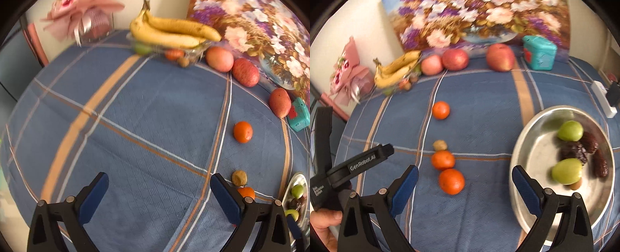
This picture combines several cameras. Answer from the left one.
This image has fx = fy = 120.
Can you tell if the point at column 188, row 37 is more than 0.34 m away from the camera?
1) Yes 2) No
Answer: 2
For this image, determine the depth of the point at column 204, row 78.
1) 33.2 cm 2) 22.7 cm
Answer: 2
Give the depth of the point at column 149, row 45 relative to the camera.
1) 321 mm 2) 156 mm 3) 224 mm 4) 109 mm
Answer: 3
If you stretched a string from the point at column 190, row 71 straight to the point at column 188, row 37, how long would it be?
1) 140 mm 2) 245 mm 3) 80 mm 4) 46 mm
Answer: 3
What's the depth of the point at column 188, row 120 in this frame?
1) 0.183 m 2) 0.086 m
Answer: 1
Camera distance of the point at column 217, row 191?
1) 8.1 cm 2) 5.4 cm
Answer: 1
